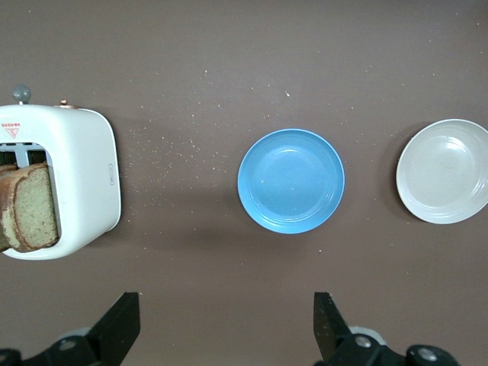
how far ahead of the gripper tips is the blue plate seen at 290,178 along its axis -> 40.5 centimetres.
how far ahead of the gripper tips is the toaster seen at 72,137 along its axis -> 26.0 centimetres.
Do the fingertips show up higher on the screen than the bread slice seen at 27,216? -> No.
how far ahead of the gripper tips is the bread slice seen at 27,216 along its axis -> 20.3 centimetres.
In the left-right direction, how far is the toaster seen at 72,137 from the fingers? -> 23.7 centimetres to the left.
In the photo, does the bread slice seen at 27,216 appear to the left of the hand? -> Yes.
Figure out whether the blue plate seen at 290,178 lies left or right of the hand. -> Right.
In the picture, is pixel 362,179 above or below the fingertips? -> Above.
